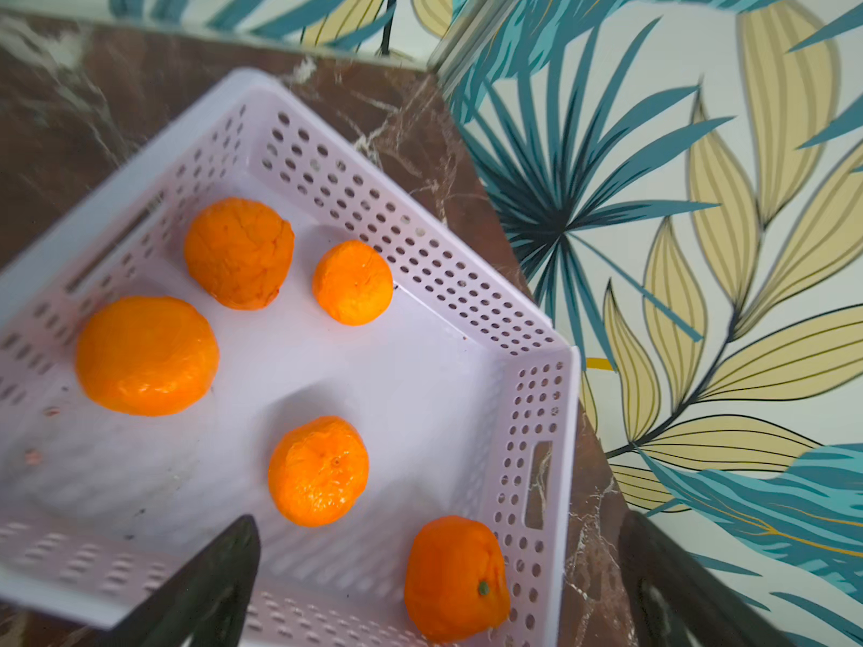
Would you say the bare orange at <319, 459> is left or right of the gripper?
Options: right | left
left
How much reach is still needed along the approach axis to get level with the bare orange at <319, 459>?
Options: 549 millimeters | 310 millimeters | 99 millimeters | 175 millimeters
99 millimeters
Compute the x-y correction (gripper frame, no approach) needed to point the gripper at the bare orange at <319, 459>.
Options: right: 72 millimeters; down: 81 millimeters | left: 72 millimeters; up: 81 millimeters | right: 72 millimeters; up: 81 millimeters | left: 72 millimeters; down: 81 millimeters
left: 72 millimeters; down: 81 millimeters
